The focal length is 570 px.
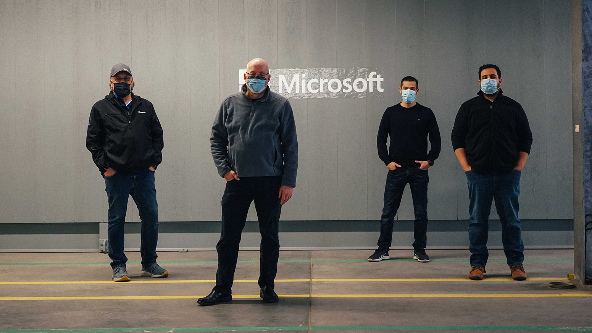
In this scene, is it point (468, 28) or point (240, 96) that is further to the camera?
point (468, 28)

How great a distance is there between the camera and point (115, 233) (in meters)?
5.25

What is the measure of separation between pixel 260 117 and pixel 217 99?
2.98 m

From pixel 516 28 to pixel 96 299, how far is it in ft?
18.1

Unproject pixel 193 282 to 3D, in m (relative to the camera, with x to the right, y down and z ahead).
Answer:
(-0.92, 1.05, 5.16)

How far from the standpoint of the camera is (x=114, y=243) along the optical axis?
525 centimetres

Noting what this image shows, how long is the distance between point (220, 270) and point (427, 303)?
1.56 meters

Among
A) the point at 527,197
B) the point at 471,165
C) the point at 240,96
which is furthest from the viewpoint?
the point at 527,197

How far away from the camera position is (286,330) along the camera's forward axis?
355 centimetres

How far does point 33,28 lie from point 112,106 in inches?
100

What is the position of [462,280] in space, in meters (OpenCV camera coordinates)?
(1.49, 1.02, 5.07)

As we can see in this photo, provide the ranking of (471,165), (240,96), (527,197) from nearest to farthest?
(240,96), (471,165), (527,197)

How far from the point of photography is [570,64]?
683 cm

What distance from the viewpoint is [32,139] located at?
7.01 m

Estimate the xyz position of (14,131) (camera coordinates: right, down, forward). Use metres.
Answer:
(-3.43, -0.43, 7.02)

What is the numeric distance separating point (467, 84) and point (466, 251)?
2.00 meters

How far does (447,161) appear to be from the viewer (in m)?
6.91

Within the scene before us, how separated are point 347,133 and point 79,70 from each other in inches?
132

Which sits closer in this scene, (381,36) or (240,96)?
(240,96)

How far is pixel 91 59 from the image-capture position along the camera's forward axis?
6992mm

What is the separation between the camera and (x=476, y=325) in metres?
3.61

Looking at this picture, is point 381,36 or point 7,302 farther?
point 381,36

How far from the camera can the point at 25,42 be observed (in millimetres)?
6988
